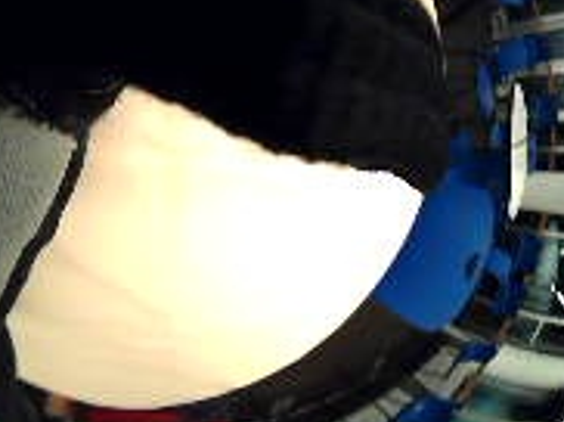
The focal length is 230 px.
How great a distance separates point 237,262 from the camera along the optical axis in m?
0.248

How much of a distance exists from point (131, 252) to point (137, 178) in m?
0.070

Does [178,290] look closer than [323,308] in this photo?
Yes

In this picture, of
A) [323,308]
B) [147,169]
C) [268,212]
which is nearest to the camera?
[147,169]

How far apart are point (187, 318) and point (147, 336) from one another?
0.170 ft

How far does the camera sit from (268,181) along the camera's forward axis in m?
0.233

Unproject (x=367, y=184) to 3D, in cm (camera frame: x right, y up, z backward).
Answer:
(11.9, 3.3, -31.8)

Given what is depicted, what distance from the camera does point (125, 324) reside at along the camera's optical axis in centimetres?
20.7

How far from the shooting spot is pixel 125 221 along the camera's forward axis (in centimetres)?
17.7

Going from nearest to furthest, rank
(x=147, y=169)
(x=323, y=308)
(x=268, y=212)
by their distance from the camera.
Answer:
(x=147, y=169) < (x=268, y=212) < (x=323, y=308)

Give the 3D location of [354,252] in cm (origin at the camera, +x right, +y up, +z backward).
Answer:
(10.8, -6.5, -35.0)

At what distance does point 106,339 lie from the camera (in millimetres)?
203

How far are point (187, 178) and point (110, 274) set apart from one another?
0.390ft

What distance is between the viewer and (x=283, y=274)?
0.288 m

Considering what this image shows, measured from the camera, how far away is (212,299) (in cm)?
24.8

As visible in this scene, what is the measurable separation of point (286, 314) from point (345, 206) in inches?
6.45

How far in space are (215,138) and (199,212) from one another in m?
0.070

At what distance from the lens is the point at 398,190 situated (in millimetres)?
369

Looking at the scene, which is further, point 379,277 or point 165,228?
point 379,277

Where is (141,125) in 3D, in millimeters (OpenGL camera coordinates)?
(-112, 63, -156)

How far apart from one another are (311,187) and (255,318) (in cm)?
17.4

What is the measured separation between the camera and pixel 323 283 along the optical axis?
1.096 ft

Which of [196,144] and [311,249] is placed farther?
[311,249]
